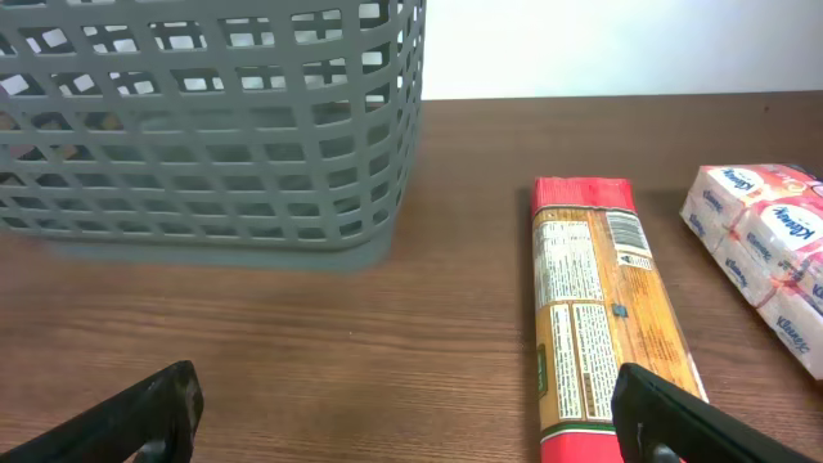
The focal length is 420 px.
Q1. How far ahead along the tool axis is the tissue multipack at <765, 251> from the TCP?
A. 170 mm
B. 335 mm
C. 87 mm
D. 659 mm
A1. A

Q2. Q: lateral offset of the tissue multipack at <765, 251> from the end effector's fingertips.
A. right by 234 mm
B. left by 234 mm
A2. A

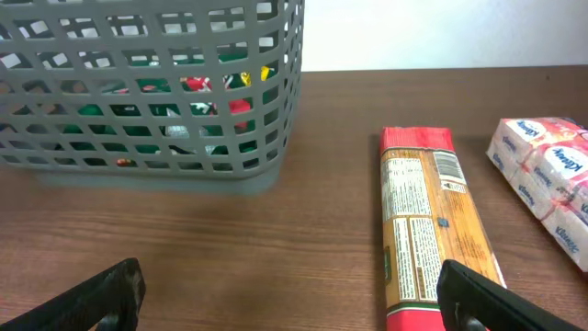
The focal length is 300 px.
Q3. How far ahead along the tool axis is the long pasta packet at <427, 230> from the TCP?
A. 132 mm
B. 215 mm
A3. A

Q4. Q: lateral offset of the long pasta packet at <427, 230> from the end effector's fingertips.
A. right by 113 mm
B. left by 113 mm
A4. A

